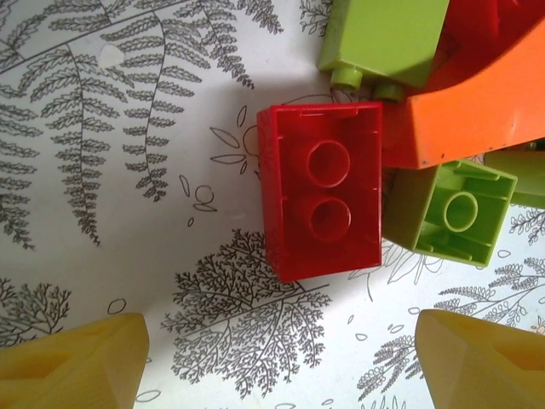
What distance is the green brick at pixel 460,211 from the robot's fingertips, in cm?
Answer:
7.1
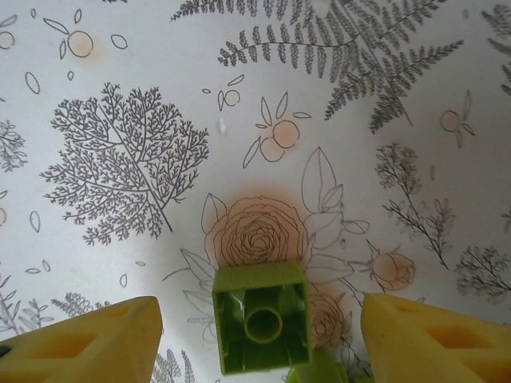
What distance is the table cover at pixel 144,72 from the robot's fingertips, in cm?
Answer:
9.3
